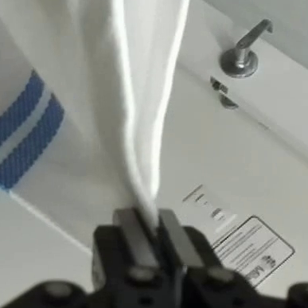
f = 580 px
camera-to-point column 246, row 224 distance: 4.6 feet
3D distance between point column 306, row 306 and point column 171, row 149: 4.6 feet
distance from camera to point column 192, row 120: 5.2 feet
